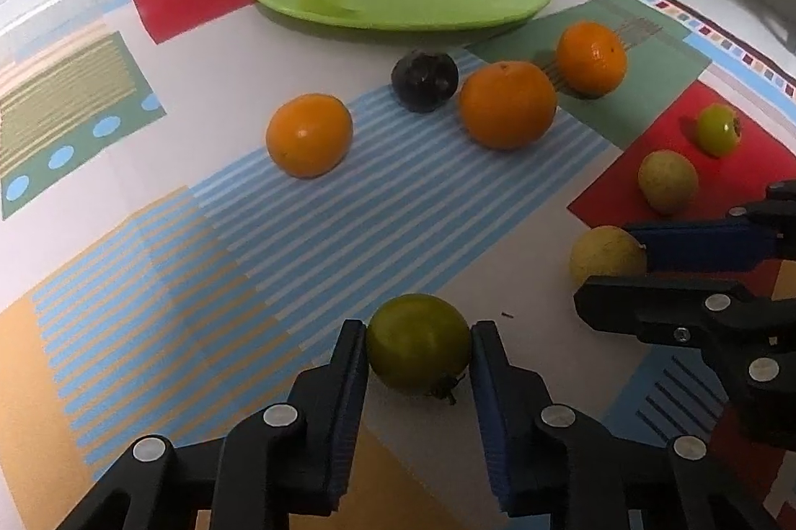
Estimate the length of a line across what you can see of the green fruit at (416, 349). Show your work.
Real size ≈ 2.7 cm
Edges: (407, 393), (429, 294)
Size in the image = sqrt((429 - 407)^2 + (393 - 294)^2) = 101 px
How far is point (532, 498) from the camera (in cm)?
6.5
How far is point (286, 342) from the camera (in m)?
0.13
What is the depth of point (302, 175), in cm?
16.6
